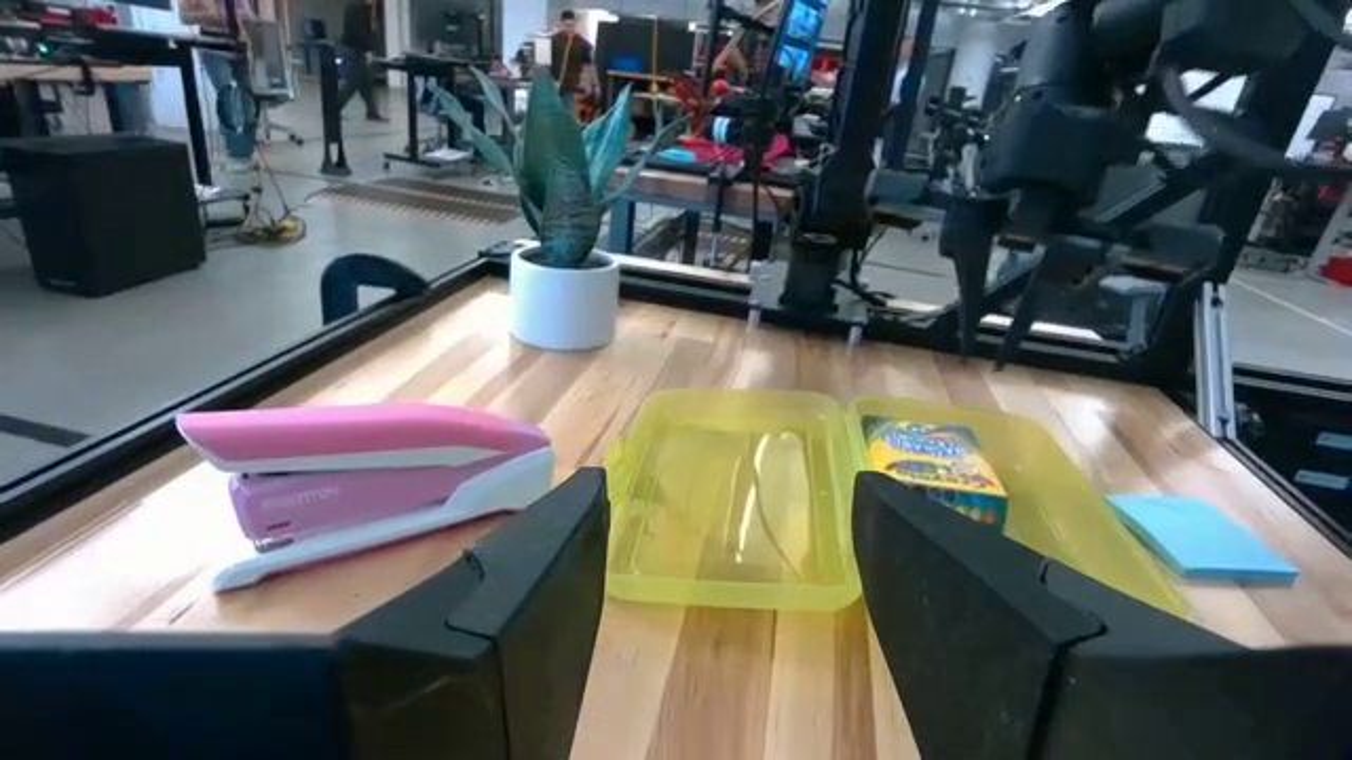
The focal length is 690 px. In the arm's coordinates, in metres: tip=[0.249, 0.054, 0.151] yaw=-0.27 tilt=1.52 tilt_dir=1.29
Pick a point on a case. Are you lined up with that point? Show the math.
Case: at (727, 507)
Spot straight below the gripper: below the image
Gap right in the image ~ 0.034 m
Gap up in the image ~ 0.255 m
Image right, in the arm's axes = (cos(yaw), sin(yaw)) = (cos(-0.27), sin(-0.27)) = (0.964, -0.267)
Image up, in the arm's axes = (-sin(yaw), cos(yaw)) = (0.267, 0.964)
Move = gap right * image right + gap up * image up = 0.034 * (0.964, -0.267) + 0.255 * (0.267, 0.964) = (0.101, 0.237) m
Goal = tip + move = (0.249, 0.054) + (0.101, 0.237) = (0.350, 0.291) m
Distance to move = sqrt(0.101**2 + 0.237**2) = 0.258 m
Lined up (within 0.02 m)? 0.258 >= 0.02, so no
